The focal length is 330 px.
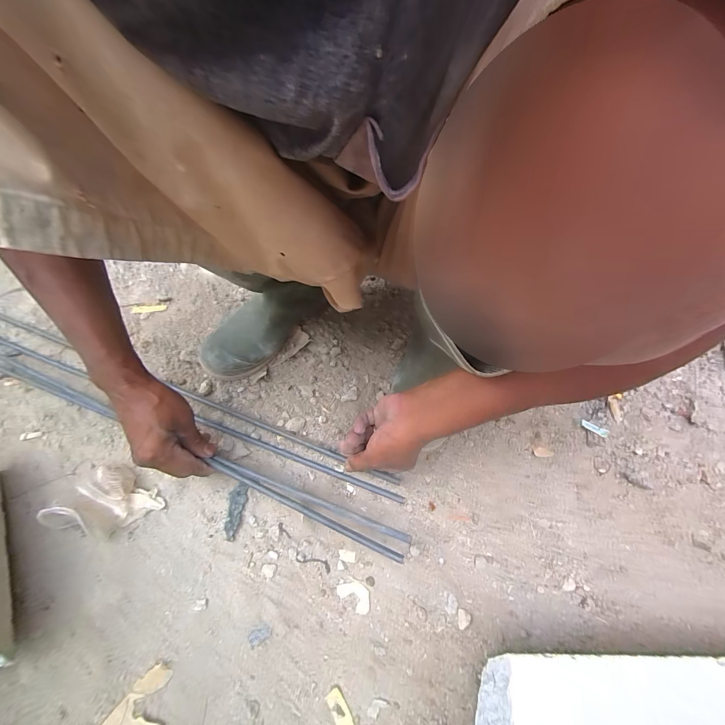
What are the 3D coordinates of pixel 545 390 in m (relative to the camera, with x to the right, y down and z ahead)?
(0.163, 0.025, 0.291)

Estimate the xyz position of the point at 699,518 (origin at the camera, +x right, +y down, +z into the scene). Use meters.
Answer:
(0.403, 0.186, 0.392)

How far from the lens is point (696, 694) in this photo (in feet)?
0.800

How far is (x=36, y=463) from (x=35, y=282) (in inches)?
11.45

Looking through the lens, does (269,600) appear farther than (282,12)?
Yes

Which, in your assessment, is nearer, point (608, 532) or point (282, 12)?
point (282, 12)

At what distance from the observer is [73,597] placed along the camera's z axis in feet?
1.150

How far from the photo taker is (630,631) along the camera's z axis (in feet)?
1.071

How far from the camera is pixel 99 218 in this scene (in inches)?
7.81

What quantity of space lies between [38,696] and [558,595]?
1.704 ft

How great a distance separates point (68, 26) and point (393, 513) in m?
0.452

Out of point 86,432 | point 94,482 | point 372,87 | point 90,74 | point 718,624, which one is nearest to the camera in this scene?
point 372,87

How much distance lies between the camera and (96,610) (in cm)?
34.3

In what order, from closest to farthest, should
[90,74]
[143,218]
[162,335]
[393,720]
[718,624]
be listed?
[90,74], [143,218], [393,720], [718,624], [162,335]

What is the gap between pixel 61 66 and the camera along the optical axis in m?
0.152

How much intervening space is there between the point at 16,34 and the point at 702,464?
2.348 ft

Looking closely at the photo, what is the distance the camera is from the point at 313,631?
1.103ft

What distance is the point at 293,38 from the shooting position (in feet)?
0.443

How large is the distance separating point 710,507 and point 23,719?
756mm

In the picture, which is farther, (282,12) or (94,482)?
(94,482)

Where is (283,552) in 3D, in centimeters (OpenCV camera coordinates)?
(-9.0, 21.6, 37.2)

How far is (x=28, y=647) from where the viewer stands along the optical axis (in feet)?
1.077

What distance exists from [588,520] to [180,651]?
471 mm
